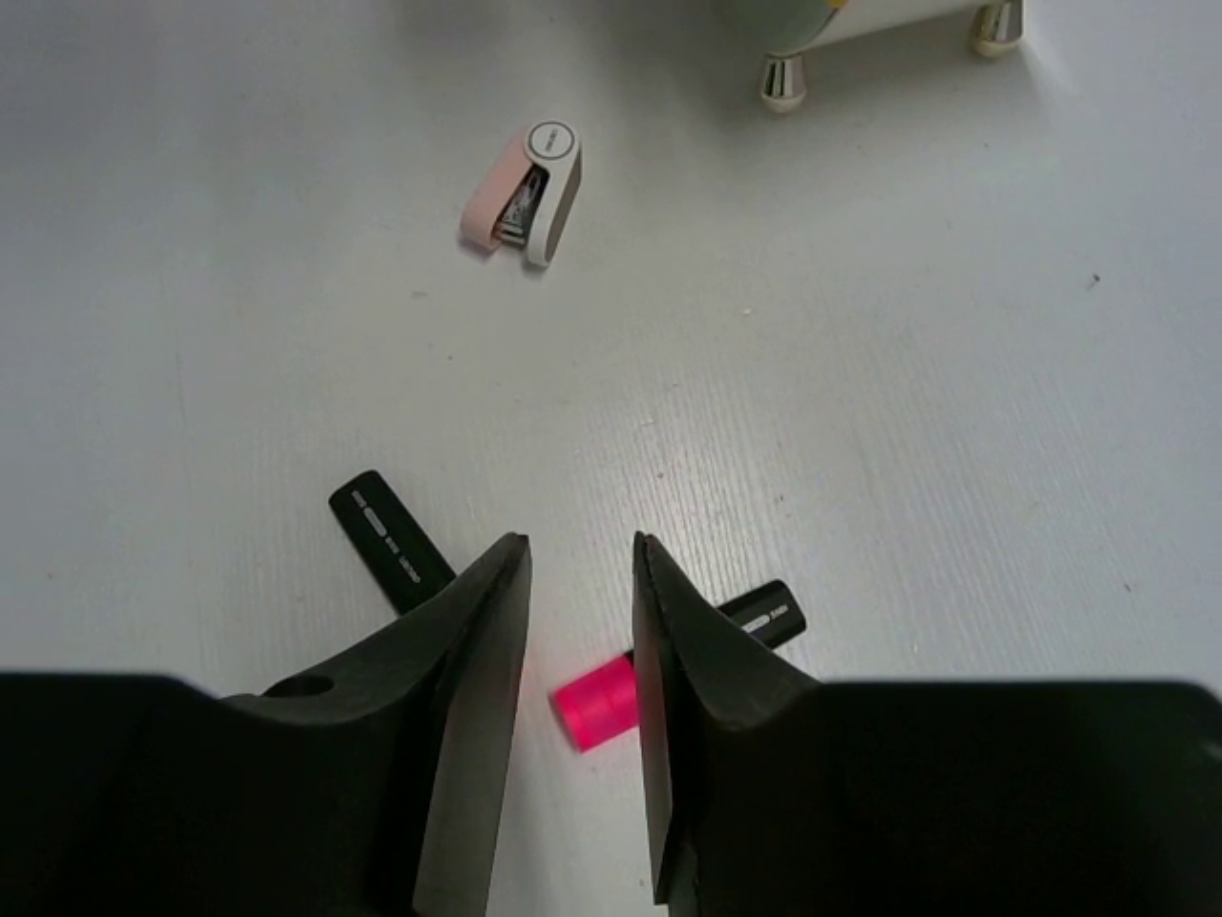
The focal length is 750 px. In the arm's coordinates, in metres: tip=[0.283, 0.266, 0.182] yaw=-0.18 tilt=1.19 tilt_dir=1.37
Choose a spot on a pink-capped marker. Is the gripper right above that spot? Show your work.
Pink-capped marker: pixel (596, 705)
Spot straight below the gripper: (567, 631)
Error right in the picture ≈ 0.012 m
Error up in the picture ≈ -0.028 m
Picture right, in the arm's axes = (cos(yaw), sin(yaw)) = (cos(-0.18), sin(-0.18)) = (0.984, -0.179)
Picture up, in the arm's axes = (-sin(yaw), cos(yaw)) = (0.179, 0.984)
Move = error right × picture right + error up × picture up = 0.012 × (0.984, -0.179) + (-0.028) × (0.179, 0.984) = (0.007, -0.030) m
Target = tip + move = (0.283, 0.266) + (0.007, -0.030) = (0.290, 0.236) m
Length of the move = √(0.007² + (-0.030)²) = 0.031 m
Lined up (within 0.02 m)? 0.031 ≥ 0.02, so no
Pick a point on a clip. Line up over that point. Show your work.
Clip: pixel (520, 209)
Spot straight below the gripper: (567, 631)
Error right in the picture ≈ -0.027 m
Error up in the picture ≈ 0.185 m
Picture right, in the arm's axes = (cos(yaw), sin(yaw)) = (cos(-0.18), sin(-0.18)) = (0.984, -0.179)
Picture up, in the arm's axes = (-sin(yaw), cos(yaw)) = (0.179, 0.984)
Move = error right × picture right + error up × picture up = -0.027 × (0.984, -0.179) + 0.185 × (0.179, 0.984) = (0.007, 0.187) m
Target = tip + move = (0.283, 0.266) + (0.007, 0.187) = (0.290, 0.453) m
Length of the move = √(0.007² + 0.187²) = 0.187 m
Lined up before the move (within 0.02 m)? 0.187 ≥ 0.02, so no
